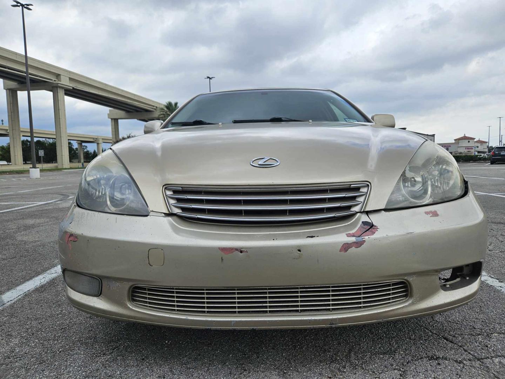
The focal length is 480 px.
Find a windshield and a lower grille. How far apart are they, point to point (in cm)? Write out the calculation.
Windshield: at (266, 107), depth: about 335.3 cm
Lower grille: at (270, 298), depth: about 189.8 cm
Gap in the image plane: about 100.6 cm
Depth gap = 335.3 - 189.8 = 145.5 cm
Total distance = sqrt(gap in the image plane^2 + depth gap^2) = sqrt(100.6^2 + 145.5^2) = 176.9 cm
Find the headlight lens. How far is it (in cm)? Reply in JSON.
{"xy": [427, 179], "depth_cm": 210.1}
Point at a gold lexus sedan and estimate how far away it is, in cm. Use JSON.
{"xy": [274, 219], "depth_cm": 193.6}
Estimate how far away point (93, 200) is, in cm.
212.6
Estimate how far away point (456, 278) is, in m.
2.069
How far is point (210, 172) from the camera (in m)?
2.053
